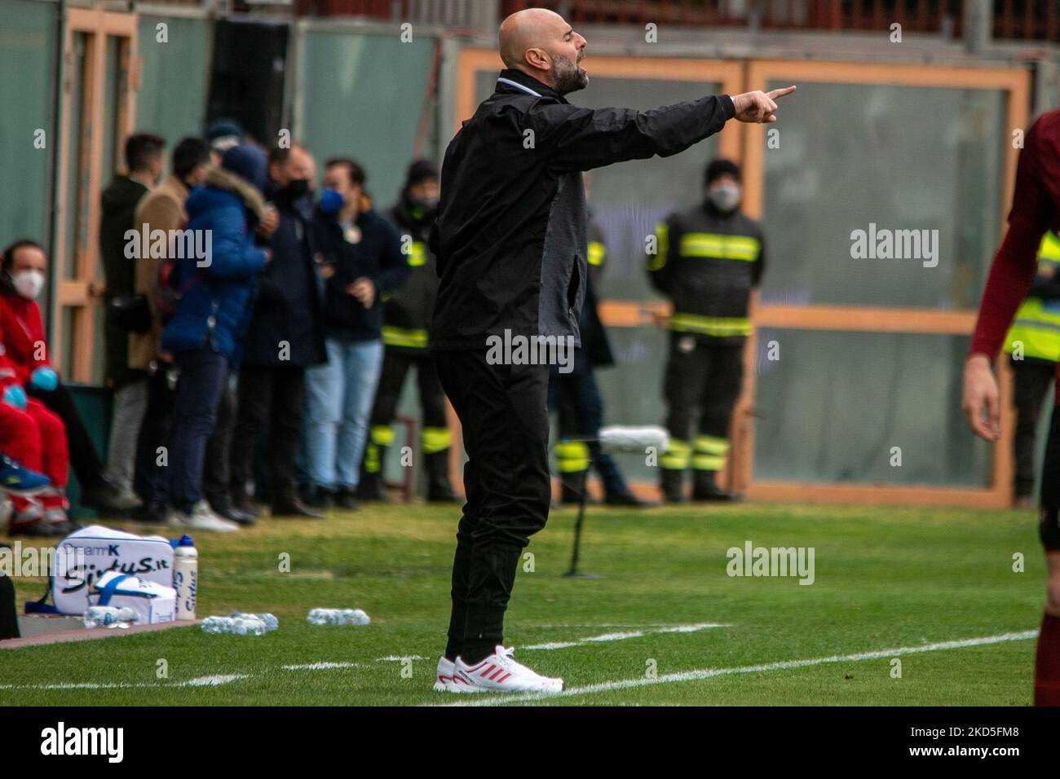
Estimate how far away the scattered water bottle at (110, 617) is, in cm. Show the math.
Edges: (83, 617), (138, 617)
Physical size ≈ 22.7 cm
Apparent size = 138 - 83 = 55 px
Focal length ≈ 2070 px
Distance from the camera = focal length · physical size / apparent size = 2070 · 22.7 / 55 = 854.3 cm
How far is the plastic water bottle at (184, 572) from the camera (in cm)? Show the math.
Edges: (185, 534), (185, 620)
Physical size ≈ 36.7 cm
Apparent size = 620 - 534 = 86 px
Distance from the camera = focal length · physical size / apparent size = 2070 · 36.7 / 86 = 883.4 cm
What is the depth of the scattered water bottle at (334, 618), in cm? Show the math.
Edges: (306, 616), (370, 618)
Physical size ≈ 27.2 cm
Apparent size = √((370 - 306)² + (618 - 616)²) = 64 px
Distance from the camera = focal length · physical size / apparent size = 2070 · 27.2 / 64 = 879.8 cm
